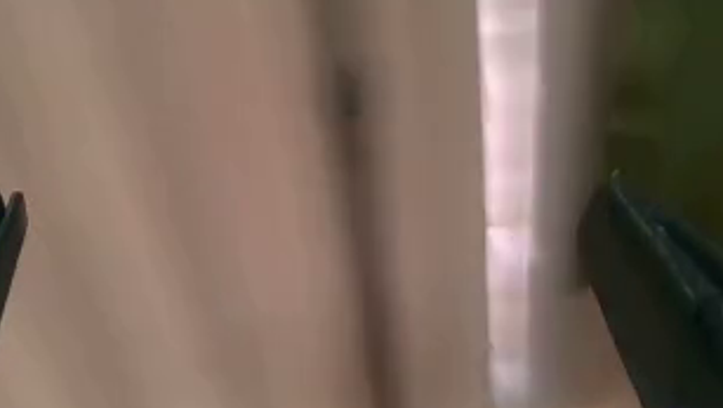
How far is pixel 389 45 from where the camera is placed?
783mm

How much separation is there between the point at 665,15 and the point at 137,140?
0.513 m

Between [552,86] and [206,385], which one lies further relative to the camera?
[206,385]

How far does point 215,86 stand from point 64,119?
165mm

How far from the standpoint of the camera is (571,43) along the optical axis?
76.5 cm

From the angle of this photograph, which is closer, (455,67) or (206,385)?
(455,67)

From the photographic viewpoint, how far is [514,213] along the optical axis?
90.0 cm

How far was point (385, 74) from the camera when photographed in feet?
2.636

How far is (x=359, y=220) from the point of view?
0.916 metres

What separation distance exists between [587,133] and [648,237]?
742mm

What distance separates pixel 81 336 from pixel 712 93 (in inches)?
30.53

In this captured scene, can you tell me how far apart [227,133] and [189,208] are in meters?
0.105

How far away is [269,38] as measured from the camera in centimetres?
75.6

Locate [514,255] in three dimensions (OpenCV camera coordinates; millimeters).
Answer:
(173, 61, 944)

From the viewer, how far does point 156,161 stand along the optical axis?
0.813 meters

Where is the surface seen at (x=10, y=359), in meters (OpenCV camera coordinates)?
(-0.486, 0.213, 0.999)

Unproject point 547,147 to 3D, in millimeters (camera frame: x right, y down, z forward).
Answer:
(186, -58, 843)

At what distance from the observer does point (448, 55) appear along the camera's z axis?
78.8cm

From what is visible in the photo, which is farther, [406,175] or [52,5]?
[406,175]

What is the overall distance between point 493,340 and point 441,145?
318 millimetres

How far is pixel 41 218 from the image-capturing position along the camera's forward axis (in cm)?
85.6
